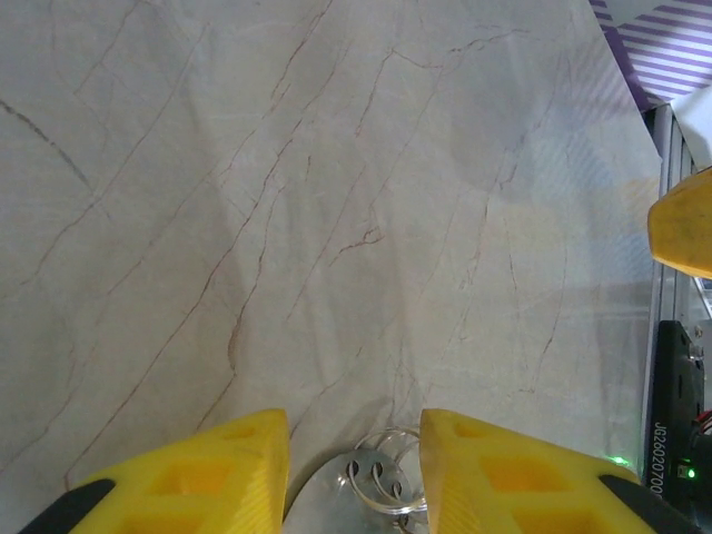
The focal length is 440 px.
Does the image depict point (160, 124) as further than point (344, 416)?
No

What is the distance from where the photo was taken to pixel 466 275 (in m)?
0.157

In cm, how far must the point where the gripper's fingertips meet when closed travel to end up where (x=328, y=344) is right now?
2.7

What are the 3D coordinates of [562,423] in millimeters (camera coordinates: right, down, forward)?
(94, 68, 191)

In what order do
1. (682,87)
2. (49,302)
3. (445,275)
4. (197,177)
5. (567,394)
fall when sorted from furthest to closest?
(682,87)
(567,394)
(445,275)
(197,177)
(49,302)

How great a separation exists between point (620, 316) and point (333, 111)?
0.218 metres

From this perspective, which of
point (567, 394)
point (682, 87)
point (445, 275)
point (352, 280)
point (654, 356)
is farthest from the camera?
point (682, 87)

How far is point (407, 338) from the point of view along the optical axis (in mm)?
133

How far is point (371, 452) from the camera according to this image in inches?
4.62

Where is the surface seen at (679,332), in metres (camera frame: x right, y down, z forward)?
(0.222, 0.043, 0.291)

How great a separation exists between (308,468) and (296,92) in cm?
9.6

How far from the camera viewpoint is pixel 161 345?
0.284 feet

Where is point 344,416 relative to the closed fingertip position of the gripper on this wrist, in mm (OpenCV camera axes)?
(-2, 3, 21)

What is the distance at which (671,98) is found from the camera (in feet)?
1.287

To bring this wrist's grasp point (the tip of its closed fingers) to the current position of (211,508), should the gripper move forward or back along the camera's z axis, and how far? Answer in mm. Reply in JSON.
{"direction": "back", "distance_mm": 34}

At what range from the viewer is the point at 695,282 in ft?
1.169

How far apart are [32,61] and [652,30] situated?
0.442m

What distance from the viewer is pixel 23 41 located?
7.8cm

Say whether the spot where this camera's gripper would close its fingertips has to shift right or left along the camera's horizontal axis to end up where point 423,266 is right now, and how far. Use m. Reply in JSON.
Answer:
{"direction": "right", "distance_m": 0.023}

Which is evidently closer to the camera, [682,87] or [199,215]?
[199,215]

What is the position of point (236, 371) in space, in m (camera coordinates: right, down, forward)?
(-0.025, 0.023, 0.096)

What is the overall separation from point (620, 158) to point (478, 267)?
0.194 m

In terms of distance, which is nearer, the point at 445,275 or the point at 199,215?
the point at 199,215

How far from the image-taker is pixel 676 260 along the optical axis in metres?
0.126

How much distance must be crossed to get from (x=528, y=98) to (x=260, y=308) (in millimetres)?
176

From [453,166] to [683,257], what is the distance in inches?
3.01

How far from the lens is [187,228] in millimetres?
93
